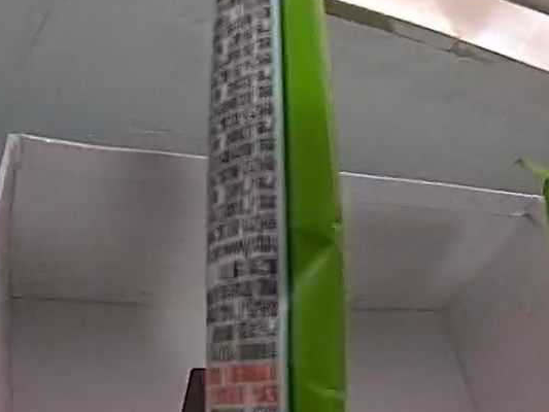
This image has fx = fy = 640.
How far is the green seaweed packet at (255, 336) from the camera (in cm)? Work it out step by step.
Actual size ≈ 1.6 cm
Endpoints: (206, 337), (345, 335)
Apparent size = √((345 - 206)² + (337 - 335)²) = 139 px
Distance from the camera = focal length × actual size / apparent size = 640 × 1.6 / 139 = 7.4 cm
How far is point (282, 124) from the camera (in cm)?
7.2
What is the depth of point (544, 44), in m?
0.48
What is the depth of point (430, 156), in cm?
50.2
